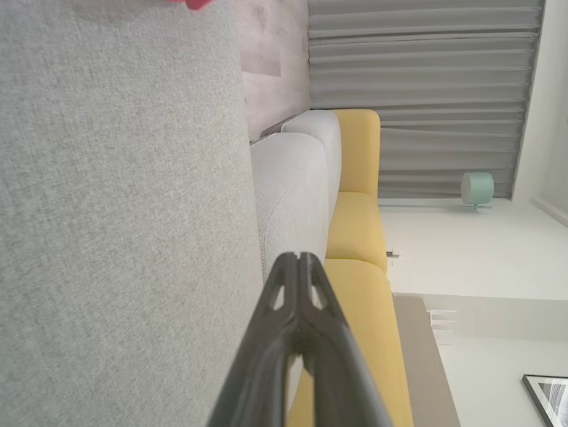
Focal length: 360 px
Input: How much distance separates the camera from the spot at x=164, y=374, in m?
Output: I'd estimate 0.20 metres.
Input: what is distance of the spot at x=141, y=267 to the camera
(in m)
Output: Roughly 0.19 metres.
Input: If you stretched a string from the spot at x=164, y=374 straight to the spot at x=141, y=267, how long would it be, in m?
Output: Roughly 0.07 metres in a straight line.
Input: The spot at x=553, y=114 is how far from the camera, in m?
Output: Roughly 3.25 metres.
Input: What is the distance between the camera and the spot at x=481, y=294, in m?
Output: It's 1.97 metres away.
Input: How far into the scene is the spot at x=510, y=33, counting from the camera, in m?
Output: Close to 3.16 metres.
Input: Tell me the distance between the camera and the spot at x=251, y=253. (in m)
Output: About 0.38 metres.
